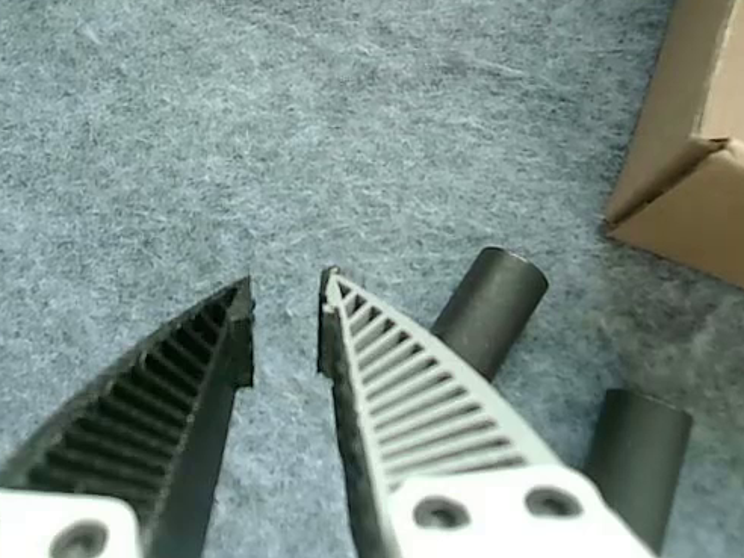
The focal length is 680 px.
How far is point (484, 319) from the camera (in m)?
0.154
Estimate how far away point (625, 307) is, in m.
0.168
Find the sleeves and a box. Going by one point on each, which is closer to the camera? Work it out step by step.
Sleeves: pixel (492, 307), depth: about 15.5 cm
Box: pixel (716, 136), depth: about 12.6 cm
Depths: 12.6 < 15.5
Closer to the camera: box
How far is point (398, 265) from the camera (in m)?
0.175
